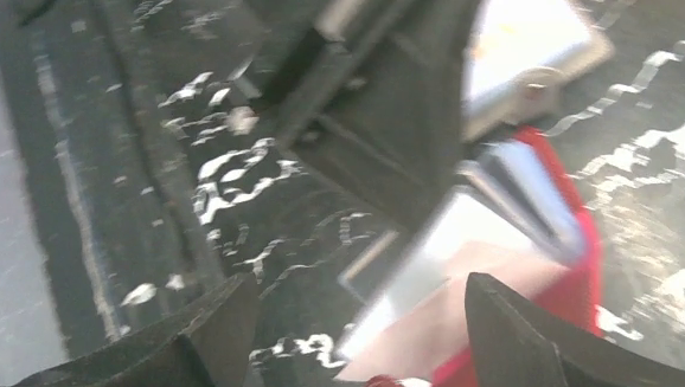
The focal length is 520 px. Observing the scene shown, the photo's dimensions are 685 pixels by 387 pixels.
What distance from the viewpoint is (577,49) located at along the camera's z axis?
267 millimetres

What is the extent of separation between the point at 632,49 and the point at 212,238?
0.275 metres

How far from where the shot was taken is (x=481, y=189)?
0.630ft

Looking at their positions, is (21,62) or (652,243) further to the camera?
(21,62)

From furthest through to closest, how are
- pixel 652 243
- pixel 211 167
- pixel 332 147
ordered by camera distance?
pixel 211 167
pixel 652 243
pixel 332 147

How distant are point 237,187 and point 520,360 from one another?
0.914 ft

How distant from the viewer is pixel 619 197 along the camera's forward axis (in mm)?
249

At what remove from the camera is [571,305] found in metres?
0.187

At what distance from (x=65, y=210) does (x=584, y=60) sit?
0.389 meters

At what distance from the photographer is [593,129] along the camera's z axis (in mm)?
259

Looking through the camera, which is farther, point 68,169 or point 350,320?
point 68,169

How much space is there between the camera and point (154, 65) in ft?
1.323

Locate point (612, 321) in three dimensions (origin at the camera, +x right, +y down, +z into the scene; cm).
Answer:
(13.2, 6.2, 24.1)

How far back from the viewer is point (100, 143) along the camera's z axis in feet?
1.366

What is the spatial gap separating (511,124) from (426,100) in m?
0.124

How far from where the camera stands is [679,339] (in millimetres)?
227

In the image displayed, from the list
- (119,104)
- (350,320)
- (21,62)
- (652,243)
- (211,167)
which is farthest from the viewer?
(21,62)

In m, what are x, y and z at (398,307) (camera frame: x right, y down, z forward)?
(0.022, 0.045, 0.201)

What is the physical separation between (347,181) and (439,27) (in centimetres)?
7.1

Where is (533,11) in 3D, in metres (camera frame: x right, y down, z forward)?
(0.101, -0.096, 0.270)

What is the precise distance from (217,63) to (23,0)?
243mm

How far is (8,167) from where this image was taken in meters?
0.460

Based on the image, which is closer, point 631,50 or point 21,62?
point 631,50
